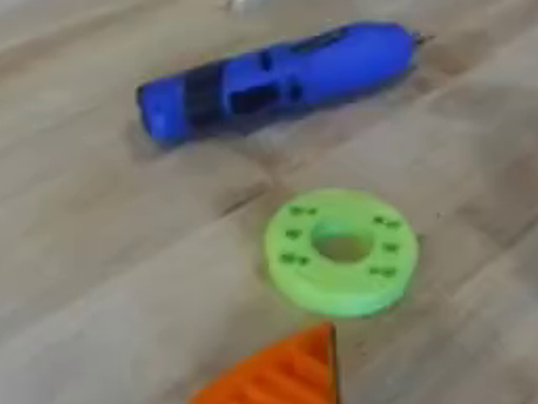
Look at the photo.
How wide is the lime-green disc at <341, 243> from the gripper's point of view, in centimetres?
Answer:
About 8.8 cm.
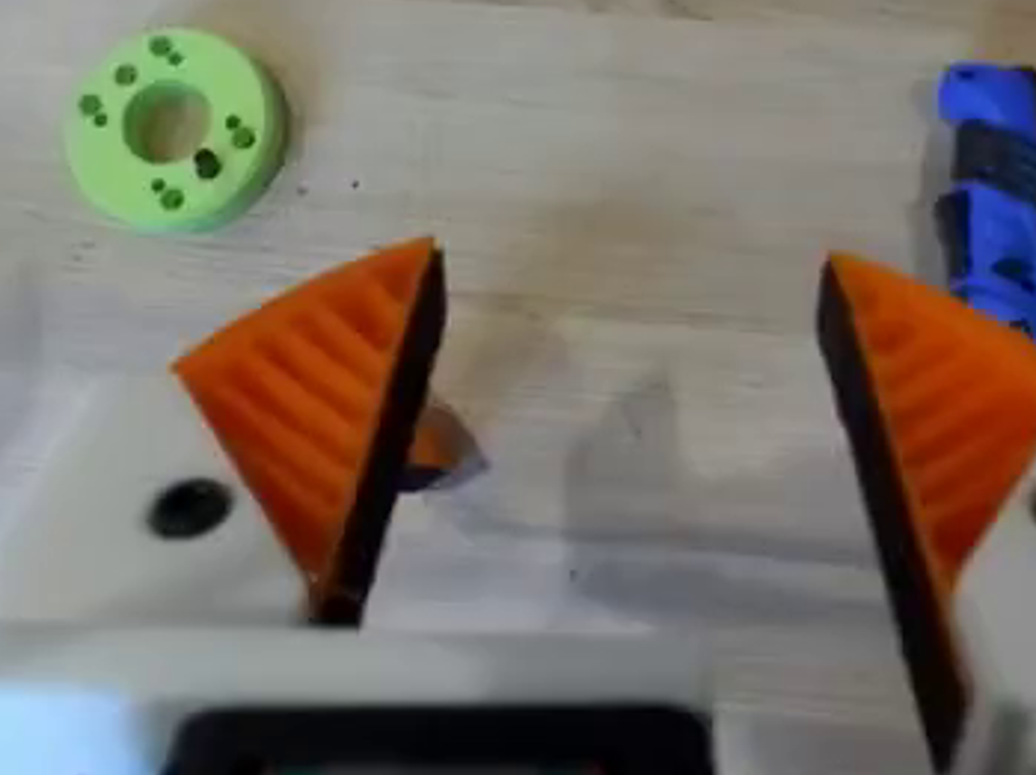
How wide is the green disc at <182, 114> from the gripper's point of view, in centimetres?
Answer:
About 8.8 cm.
